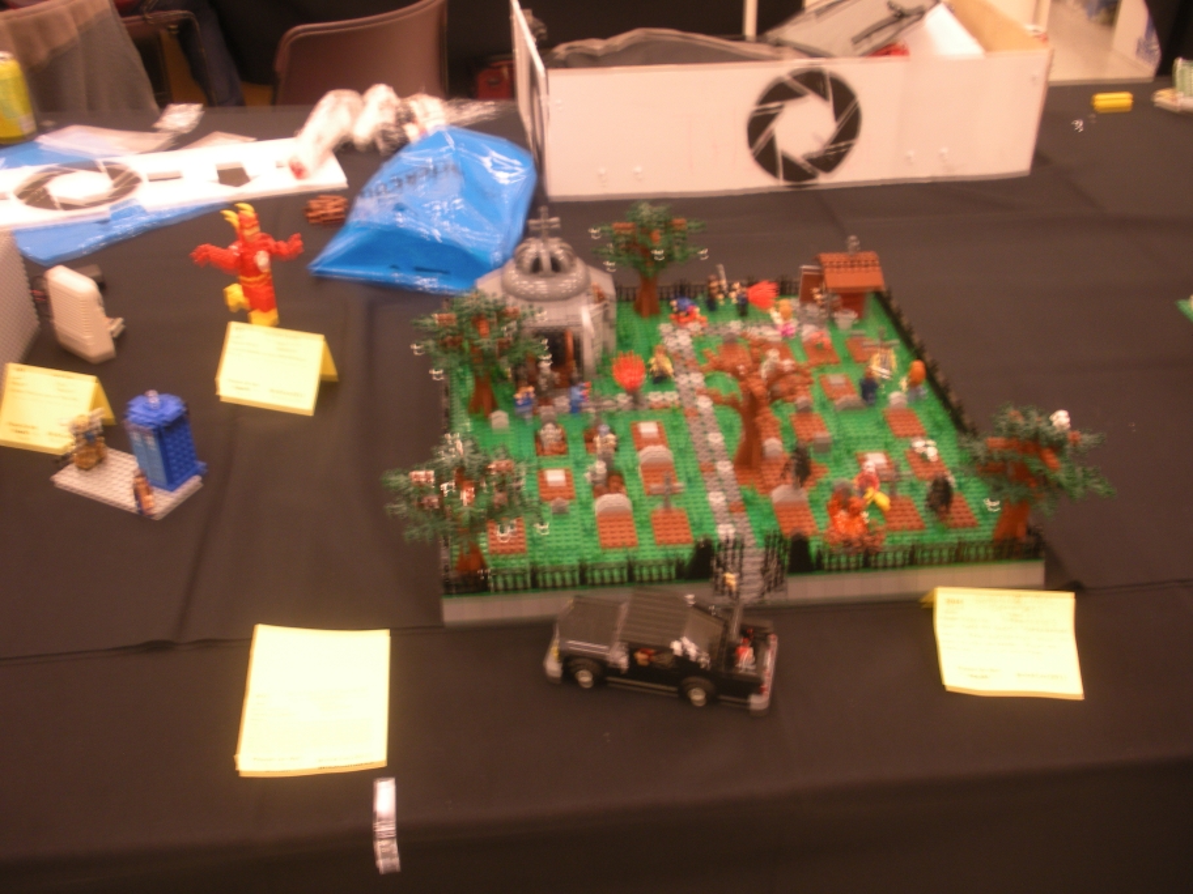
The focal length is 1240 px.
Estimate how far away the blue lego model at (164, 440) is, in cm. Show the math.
Opposite edges: (147, 391), (177, 488)
Actual size: about 9.6 cm
Size in the image = sqrt((177 - 147)^2 + (488 - 391)^2) = 102 px
Distance from the camera = focal length * actual size / size in the image = 1240 * 9.6 / 102 = 116.7 cm
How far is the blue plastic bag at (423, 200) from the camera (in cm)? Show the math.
Opposite edges: (310, 270), (528, 153)
Actual size: about 33.3 cm
Size in the image = sqrt((528 - 310)^2 + (270 - 153)^2) = 247 px
Distance from the camera = focal length * actual size / size in the image = 1240 * 33.3 / 247 = 167.2 cm
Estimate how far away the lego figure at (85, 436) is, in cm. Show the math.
Opposite edges: (85, 414), (89, 469)
Actual size: about 5.4 cm
Size in the image = sqrt((89 - 85)^2 + (469 - 414)^2) = 55 px
Distance from the camera = focal length * actual size / size in the image = 1240 * 5.4 / 55 = 121.7 cm
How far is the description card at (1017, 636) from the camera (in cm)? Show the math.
Opposite edges: (936, 642), (1076, 642)
Actual size: about 11.2 cm
Size in the image = 1076 - 936 = 140 px
Distance from the camera = focal length * actual size / size in the image = 1240 * 11.2 / 140 = 99.2 cm
